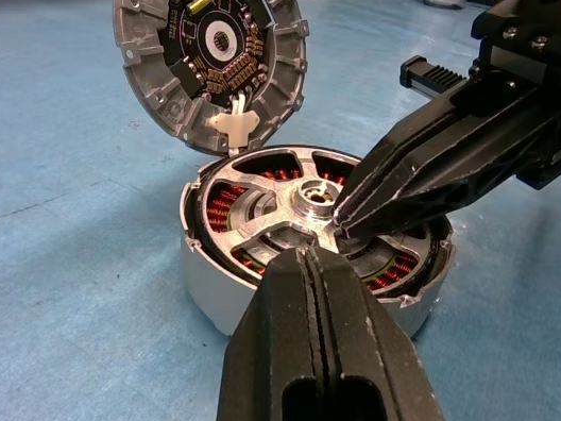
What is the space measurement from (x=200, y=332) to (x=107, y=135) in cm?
15.0

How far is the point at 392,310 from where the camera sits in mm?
111

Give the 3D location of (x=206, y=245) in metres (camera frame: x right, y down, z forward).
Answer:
(-0.023, 0.011, 0.129)

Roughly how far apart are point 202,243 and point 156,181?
3.57 inches

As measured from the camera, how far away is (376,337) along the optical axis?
6.9 cm

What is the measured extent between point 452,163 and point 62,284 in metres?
0.137

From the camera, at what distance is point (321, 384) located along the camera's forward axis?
0.063 metres

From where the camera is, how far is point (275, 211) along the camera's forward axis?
5.55 inches

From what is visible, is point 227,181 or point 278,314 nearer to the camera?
point 278,314

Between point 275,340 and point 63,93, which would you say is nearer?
point 275,340

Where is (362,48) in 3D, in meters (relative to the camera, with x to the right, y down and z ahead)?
(0.097, -0.190, 0.494)

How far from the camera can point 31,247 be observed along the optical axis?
159 mm

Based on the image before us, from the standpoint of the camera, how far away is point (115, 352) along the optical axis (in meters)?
0.128

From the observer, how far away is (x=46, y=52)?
34.5 cm

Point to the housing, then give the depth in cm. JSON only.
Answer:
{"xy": [211, 293], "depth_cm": 12.7}

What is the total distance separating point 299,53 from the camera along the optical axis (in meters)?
0.193

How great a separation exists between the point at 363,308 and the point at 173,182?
0.503 feet

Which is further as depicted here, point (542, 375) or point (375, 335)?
point (542, 375)
